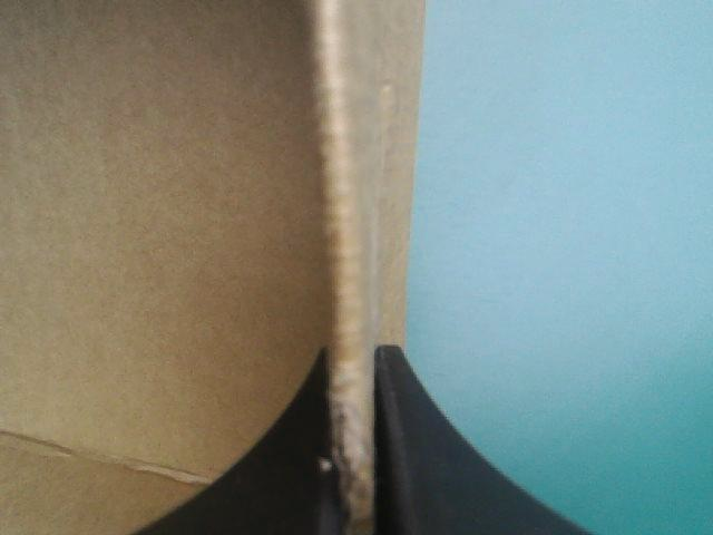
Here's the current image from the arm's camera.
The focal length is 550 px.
d(the bare teal-green cover at <557, 223>, point <697, 31>):
5.0 in
sensor-to-point <662, 369> distance:
11.7 in
depth excess of point <650, 132> over point <419, 397>:
7.9 in
depth of point <452, 327>:
11.7 in
the bare teal-green cover at <557, 223> z-depth:
11.8 in
point <552, 446> z distance from camera:
11.7 in
distance camera to point <697, 31>:
11.8 in
